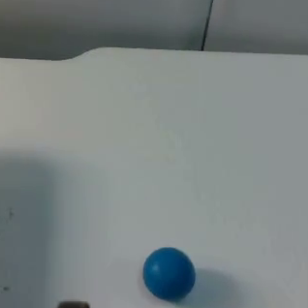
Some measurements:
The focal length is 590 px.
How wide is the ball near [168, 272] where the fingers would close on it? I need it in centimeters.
4.2
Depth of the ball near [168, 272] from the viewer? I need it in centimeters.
46.4
